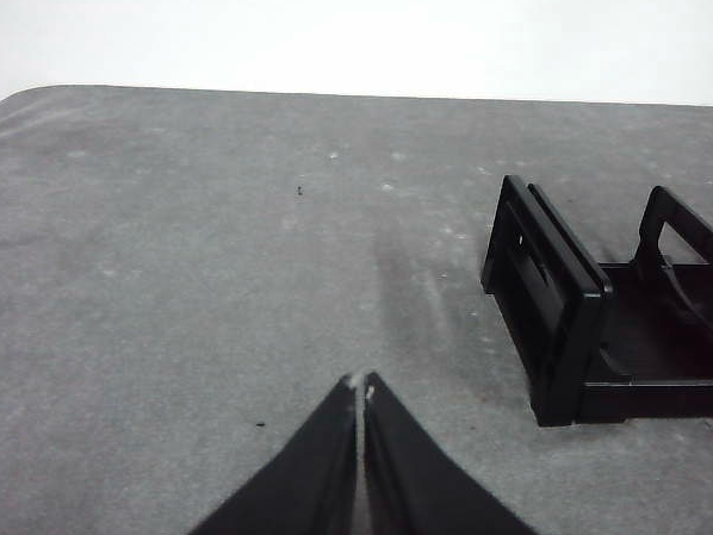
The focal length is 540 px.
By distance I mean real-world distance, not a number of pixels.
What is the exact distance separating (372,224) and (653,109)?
0.50 meters

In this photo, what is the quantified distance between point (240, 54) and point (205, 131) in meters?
0.15

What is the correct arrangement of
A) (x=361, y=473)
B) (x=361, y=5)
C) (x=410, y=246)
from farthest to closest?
(x=361, y=5), (x=410, y=246), (x=361, y=473)

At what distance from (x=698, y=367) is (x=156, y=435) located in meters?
0.28

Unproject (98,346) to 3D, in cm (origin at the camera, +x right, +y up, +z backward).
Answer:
(-14.1, -4.3, -30.0)

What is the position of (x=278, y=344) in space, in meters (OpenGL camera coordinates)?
(-0.044, -0.044, -0.305)

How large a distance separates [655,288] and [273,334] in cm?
23.8

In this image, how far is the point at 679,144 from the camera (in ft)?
1.98

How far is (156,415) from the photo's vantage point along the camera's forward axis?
0.26m

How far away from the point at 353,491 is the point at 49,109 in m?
0.65

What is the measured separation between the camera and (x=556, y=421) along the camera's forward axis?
0.868ft

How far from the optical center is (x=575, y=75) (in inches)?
27.11

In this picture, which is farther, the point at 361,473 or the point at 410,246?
the point at 410,246

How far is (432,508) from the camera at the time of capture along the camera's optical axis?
2.86 inches

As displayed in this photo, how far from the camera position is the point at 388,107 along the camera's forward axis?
0.67 metres

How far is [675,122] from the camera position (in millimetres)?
668

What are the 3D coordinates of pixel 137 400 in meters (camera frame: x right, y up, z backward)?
(-0.107, -0.065, -0.268)

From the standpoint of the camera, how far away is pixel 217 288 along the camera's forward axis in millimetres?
347

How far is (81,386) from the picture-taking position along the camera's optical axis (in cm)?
27.5

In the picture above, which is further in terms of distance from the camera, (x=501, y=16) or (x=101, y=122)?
(x=501, y=16)

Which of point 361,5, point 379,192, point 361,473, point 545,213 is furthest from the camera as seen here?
point 361,5

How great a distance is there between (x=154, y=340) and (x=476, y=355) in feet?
0.59

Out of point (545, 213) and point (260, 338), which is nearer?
point (545, 213)
